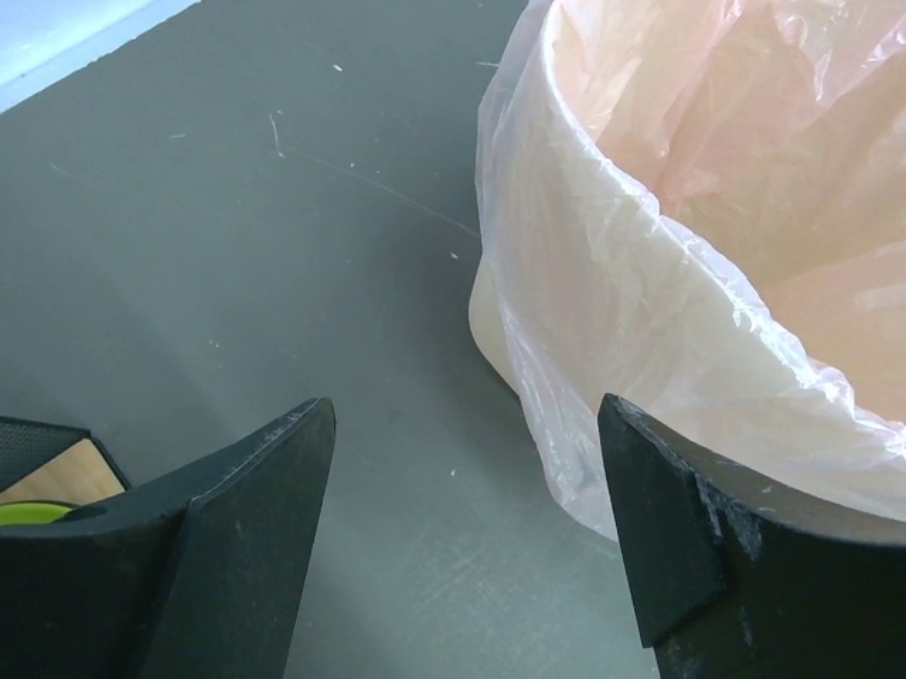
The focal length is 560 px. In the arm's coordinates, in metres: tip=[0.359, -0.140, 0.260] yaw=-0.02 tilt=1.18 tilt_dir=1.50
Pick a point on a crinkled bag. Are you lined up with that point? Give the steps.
Crinkled bag: at (694, 159)
Where the gripper would land if lowered straight down: (429, 474)
Offset right in the image: about 0.148 m
Offset up in the image: about 0.172 m
Image right, in the arm's axes = (cos(yaw), sin(yaw)) = (cos(-0.02), sin(-0.02)) = (1.000, -0.020)
Image up, in the arm's axes = (-sin(yaw), cos(yaw)) = (0.020, 1.000)
Move = offset right * image right + offset up * image up = 0.148 * (1.000, -0.020) + 0.172 * (0.020, 1.000) = (0.151, 0.169) m
New position = tip + move = (0.359, -0.140) + (0.151, 0.169) = (0.510, 0.029) m
Distance to move = sqrt(0.151^2 + 0.169^2) = 0.227 m
Lined up (within 0.02 m)? 0.227 >= 0.02, so no
